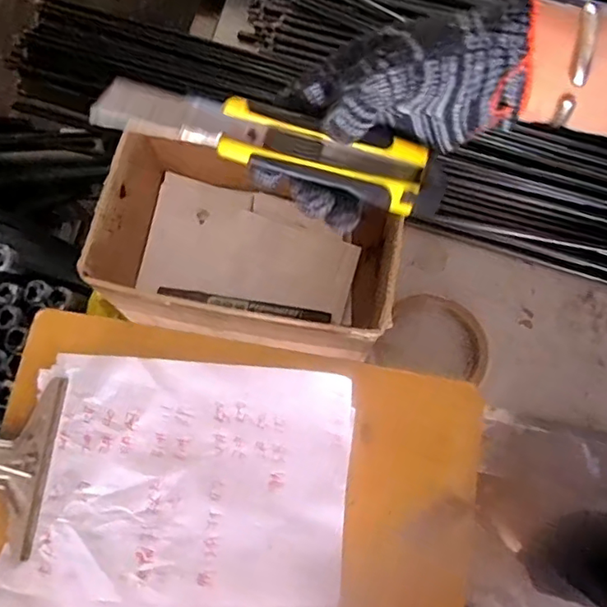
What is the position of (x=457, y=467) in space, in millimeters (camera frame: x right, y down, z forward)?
(98, 104, 351)

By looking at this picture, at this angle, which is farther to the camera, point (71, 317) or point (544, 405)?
point (544, 405)

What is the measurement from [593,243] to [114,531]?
418mm

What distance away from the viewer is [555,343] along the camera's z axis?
0.46 m

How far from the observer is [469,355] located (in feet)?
1.49

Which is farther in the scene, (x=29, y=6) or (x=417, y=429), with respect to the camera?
(x=29, y=6)

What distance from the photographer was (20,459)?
31.8 centimetres

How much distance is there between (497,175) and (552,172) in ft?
0.15

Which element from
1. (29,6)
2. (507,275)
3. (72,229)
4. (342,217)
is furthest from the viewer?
(29,6)

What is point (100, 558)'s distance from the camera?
1.028ft

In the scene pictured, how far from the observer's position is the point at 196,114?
0.28 metres

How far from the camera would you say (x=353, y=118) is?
0.28 m

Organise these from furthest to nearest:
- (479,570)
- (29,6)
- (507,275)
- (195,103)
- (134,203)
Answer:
(29,6), (479,570), (507,275), (134,203), (195,103)

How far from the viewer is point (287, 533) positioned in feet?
1.08

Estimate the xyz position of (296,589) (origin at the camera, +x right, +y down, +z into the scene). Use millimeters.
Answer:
(-4, 165, 321)

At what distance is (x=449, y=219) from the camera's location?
477 millimetres

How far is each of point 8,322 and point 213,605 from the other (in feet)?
0.92

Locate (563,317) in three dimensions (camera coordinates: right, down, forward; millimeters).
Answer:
(219, 12, 466)

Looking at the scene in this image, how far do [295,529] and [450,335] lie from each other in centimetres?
20.9

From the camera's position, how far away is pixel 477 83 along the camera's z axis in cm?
27.9

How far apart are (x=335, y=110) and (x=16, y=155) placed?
0.71 metres

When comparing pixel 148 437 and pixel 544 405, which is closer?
pixel 148 437
